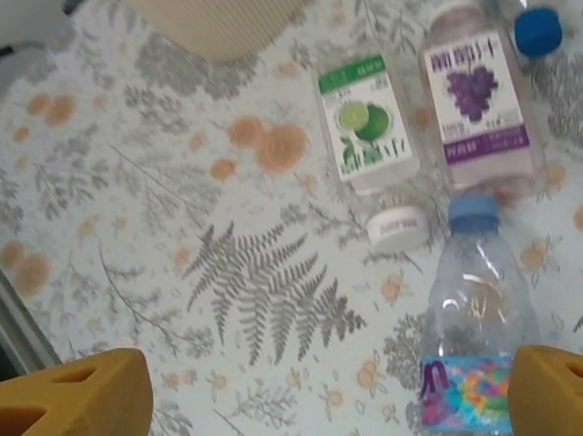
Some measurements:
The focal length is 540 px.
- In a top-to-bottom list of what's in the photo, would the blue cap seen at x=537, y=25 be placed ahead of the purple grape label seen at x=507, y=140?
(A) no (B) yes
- B
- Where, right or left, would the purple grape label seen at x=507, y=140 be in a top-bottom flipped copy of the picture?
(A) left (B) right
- B
